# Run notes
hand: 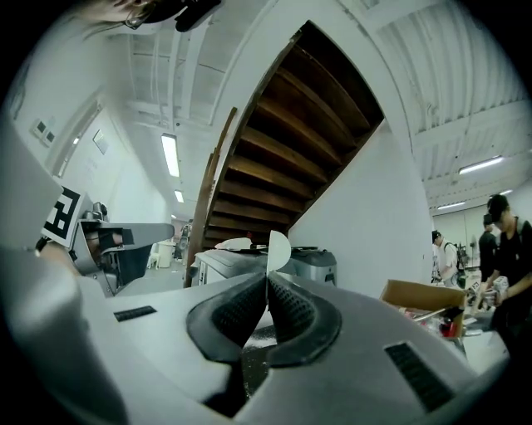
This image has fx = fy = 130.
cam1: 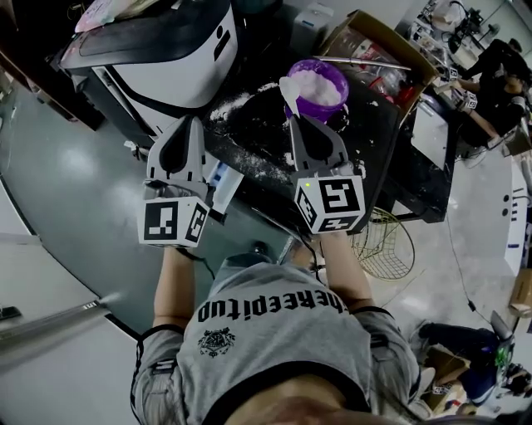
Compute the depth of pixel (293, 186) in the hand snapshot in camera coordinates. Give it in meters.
1.5 meters
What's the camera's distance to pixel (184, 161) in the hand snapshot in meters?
2.2 meters
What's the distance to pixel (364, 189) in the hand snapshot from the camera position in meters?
1.2 meters
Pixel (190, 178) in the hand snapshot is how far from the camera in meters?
3.0 meters
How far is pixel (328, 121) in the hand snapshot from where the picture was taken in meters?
1.0 meters
